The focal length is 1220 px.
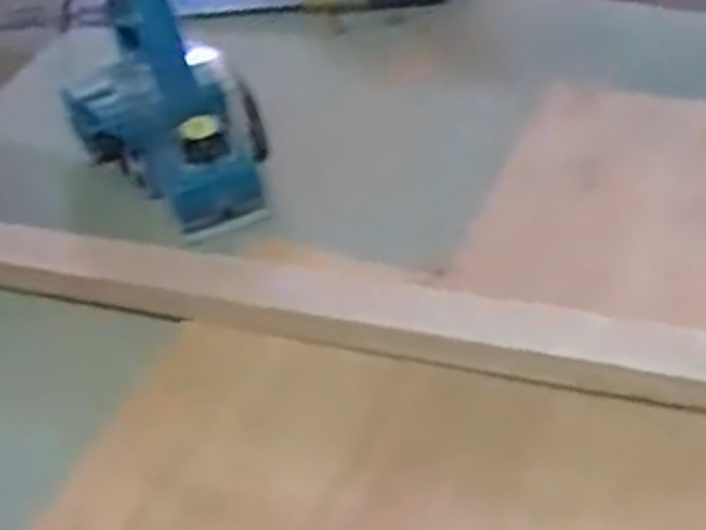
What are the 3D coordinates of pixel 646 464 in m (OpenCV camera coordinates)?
(0.191, 0.130, 0.811)

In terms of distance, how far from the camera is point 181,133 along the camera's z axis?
104.0 cm

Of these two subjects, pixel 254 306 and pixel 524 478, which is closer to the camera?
pixel 524 478

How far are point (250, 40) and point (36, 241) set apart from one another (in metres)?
0.451

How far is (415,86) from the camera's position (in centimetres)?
137.5

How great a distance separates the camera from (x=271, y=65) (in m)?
1.390

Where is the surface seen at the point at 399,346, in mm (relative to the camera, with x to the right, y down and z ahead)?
(34, 60, 902)

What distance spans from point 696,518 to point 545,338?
0.167 meters

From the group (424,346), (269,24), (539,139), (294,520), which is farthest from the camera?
(269,24)

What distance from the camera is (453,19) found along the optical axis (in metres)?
1.322

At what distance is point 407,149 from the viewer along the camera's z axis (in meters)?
1.431

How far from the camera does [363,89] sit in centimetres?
137.5

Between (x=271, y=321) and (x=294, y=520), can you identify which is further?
(x=271, y=321)

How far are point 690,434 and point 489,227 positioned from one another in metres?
0.297

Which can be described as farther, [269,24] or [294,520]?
[269,24]

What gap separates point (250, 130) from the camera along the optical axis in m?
1.164

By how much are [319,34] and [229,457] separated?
66.1 cm

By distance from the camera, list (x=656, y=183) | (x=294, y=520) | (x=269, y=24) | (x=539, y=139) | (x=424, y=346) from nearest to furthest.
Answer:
(x=294, y=520) < (x=424, y=346) < (x=656, y=183) < (x=539, y=139) < (x=269, y=24)

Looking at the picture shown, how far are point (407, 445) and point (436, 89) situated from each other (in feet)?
2.080

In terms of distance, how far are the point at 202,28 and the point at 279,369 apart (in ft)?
1.935

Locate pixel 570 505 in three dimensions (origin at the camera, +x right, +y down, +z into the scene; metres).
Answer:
(0.139, 0.155, 0.792)

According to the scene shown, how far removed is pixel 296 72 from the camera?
1.380m

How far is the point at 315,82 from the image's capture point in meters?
1.381
